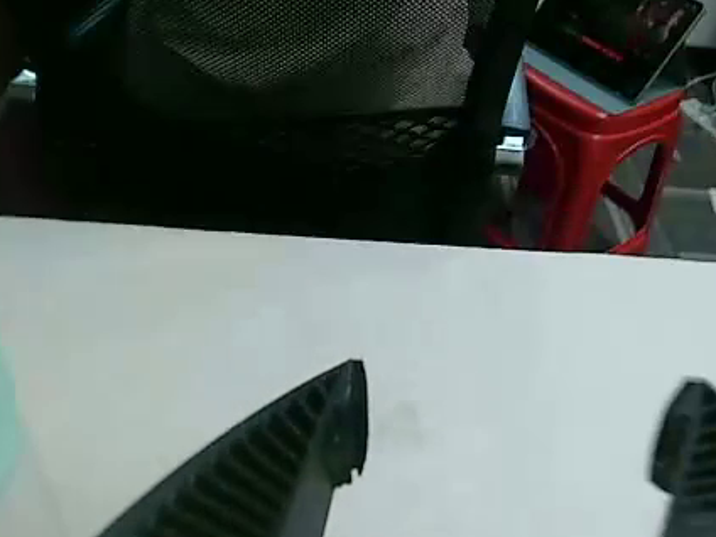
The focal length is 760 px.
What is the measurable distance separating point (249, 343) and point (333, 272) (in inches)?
2.59

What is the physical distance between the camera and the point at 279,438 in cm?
11.2

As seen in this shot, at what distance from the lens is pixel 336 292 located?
16.40 inches

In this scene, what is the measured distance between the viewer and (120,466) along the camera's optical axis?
1.118 ft

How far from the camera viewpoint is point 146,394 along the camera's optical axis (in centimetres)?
36.5

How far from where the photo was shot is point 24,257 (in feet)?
1.361

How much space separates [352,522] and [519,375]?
0.116 metres

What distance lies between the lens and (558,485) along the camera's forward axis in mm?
346

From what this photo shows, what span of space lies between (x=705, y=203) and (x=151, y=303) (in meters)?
1.394

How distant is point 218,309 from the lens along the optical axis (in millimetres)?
402

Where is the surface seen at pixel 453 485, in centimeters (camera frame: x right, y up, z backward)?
(4.3, -9.8, -34.3)

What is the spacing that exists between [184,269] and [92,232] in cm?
5.7

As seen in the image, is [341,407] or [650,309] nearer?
[341,407]

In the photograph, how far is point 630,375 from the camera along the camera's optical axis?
1.286 ft

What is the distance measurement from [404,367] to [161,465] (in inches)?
4.86

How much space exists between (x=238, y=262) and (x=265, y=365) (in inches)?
2.78

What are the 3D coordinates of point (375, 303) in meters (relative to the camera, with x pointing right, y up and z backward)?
(0.010, -0.019, -0.414)

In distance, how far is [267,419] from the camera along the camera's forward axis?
0.117 m

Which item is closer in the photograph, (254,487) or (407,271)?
(254,487)

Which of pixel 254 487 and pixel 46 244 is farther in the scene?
pixel 46 244

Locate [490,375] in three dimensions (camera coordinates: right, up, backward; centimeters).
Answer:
(6.8, -5.5, -38.6)
